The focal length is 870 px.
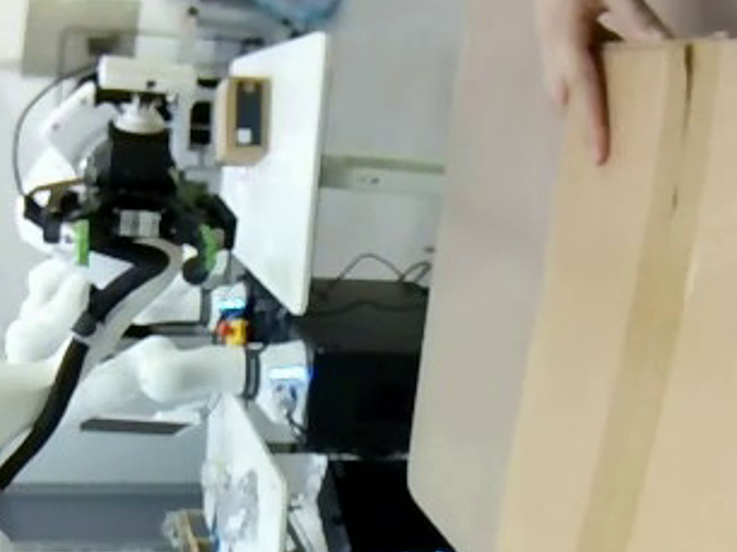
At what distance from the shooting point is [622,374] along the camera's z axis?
0.46m

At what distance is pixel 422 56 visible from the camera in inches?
131.14

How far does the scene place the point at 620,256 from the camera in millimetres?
469

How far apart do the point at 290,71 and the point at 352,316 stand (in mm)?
627

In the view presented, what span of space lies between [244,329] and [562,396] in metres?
1.84

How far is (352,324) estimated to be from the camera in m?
2.12

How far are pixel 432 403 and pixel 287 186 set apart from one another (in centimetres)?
112.5

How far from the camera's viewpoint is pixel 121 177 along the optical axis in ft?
2.33

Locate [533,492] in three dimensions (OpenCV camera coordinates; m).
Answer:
(0.106, 0.137, 0.539)

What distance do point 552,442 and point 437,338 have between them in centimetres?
44.7

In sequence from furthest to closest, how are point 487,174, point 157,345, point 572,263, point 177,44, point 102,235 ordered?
1. point 177,44
2. point 157,345
3. point 487,174
4. point 102,235
5. point 572,263

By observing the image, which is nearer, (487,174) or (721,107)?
(721,107)

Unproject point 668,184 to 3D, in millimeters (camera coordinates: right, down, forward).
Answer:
(153, -50, 430)

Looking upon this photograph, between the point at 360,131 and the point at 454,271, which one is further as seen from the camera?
the point at 360,131

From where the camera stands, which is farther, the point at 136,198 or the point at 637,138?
the point at 136,198

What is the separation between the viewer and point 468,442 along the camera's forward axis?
2.845 ft

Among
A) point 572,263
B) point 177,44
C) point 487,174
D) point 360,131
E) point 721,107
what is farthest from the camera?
point 177,44

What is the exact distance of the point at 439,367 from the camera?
0.95m

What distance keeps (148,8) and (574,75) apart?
5965 millimetres

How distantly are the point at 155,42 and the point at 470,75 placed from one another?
5498 millimetres

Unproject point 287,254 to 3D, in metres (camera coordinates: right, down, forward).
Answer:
(-0.179, -0.050, 1.951)

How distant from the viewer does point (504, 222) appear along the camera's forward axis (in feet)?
2.72

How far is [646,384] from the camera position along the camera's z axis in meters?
0.43
